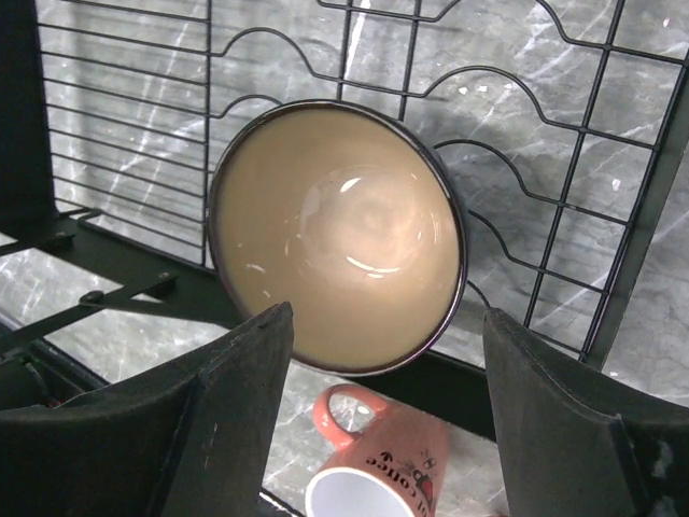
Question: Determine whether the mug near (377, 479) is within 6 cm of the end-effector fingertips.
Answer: no

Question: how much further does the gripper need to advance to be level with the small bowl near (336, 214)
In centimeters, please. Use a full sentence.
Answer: Looking down the gripper's axis, the fingertips are behind the small bowl near (336, 214) by 10.1 cm.

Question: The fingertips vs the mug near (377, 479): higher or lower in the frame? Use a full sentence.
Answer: The fingertips are higher in the frame.

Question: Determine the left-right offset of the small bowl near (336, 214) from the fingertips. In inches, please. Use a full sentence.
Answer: The side-to-side move that centers the gripper on the small bowl near (336, 214) is 1.2 in to the left.

